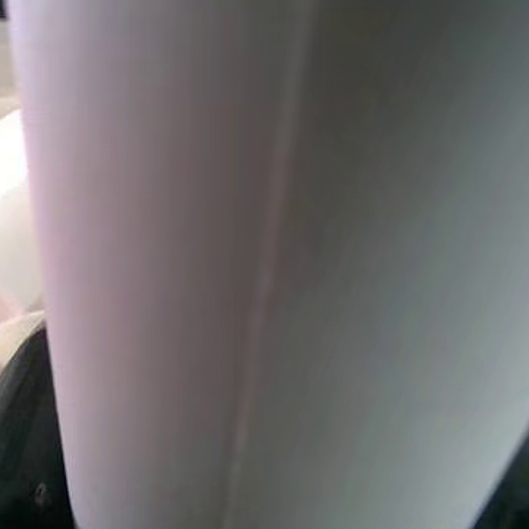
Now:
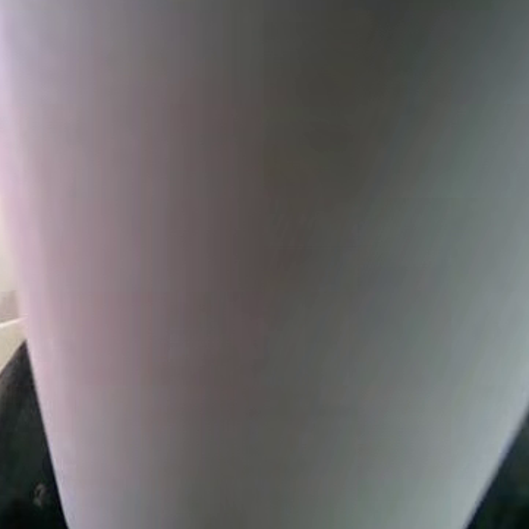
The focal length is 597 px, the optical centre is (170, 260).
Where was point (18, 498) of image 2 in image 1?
on the gripper
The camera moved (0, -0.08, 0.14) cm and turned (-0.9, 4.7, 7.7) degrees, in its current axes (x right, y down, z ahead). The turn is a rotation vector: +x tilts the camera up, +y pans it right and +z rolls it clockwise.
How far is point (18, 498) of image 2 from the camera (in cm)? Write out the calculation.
Match in image 1: it moves with the camera, so can't triangulate
Depth ~ 5.8 cm
